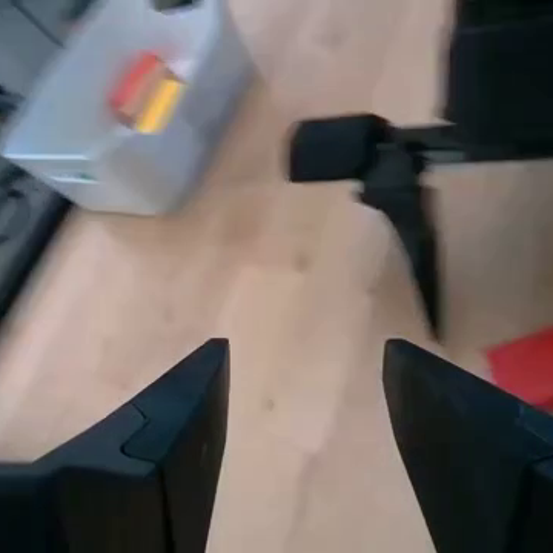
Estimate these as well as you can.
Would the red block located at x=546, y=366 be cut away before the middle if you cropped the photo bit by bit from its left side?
no
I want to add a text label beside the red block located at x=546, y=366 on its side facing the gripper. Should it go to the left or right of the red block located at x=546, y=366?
left
